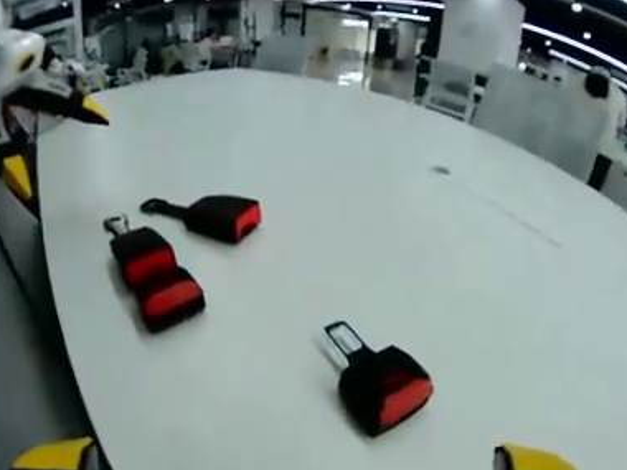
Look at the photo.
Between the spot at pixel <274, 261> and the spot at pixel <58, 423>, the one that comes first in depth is the spot at pixel <58, 423>.
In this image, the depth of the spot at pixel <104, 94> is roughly 125 cm.
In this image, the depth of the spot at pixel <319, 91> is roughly 117 cm.
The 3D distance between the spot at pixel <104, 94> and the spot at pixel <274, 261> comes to 143 cm.
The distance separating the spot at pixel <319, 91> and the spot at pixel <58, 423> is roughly 121 cm.
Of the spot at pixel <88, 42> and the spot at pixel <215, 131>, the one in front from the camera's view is the spot at pixel <215, 131>.
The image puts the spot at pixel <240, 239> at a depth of 35 cm.
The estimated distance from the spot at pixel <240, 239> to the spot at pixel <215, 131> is 42 cm.
